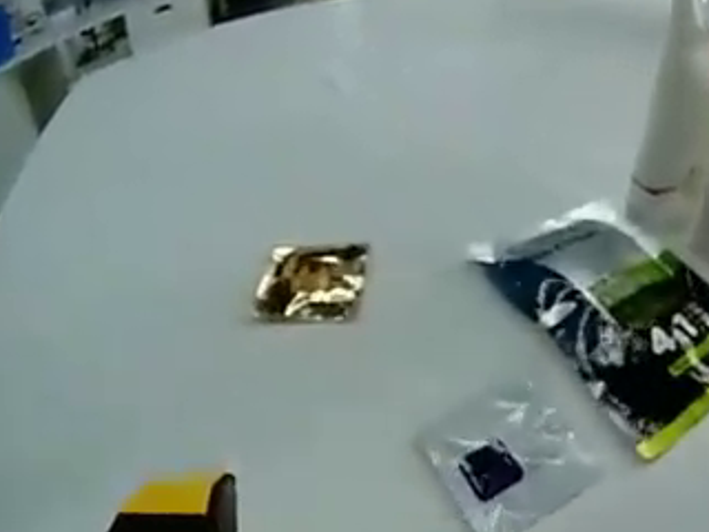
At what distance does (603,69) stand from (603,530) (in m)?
0.548

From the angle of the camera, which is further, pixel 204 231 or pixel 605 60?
pixel 605 60

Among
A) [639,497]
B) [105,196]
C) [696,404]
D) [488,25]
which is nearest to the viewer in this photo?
[639,497]

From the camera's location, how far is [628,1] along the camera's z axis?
2.898 ft

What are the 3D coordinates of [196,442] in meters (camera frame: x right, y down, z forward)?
(-0.083, 0.084, 0.213)

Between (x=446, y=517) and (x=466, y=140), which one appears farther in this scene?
(x=466, y=140)

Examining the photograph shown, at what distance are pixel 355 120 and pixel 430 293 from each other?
0.772ft

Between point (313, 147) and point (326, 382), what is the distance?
238 millimetres

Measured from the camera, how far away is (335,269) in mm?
285

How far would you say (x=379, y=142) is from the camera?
395 millimetres

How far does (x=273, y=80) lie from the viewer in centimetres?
55.3

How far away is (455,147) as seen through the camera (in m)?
0.375

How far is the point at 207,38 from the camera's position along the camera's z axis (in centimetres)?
82.3

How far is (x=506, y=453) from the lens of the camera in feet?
0.602

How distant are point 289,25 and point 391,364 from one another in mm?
755

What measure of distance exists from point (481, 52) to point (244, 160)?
1.163ft

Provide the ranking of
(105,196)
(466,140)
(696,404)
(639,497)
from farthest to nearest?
(105,196) → (466,140) → (696,404) → (639,497)

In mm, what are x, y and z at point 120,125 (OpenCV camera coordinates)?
(-319, -180, 547)

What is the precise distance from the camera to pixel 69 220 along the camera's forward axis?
1.284 ft

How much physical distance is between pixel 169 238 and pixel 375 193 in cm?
16.0

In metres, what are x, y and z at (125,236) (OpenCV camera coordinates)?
(-0.191, -0.025, 0.353)

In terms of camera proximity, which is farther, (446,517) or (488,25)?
(488,25)

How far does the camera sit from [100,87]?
2.391 feet
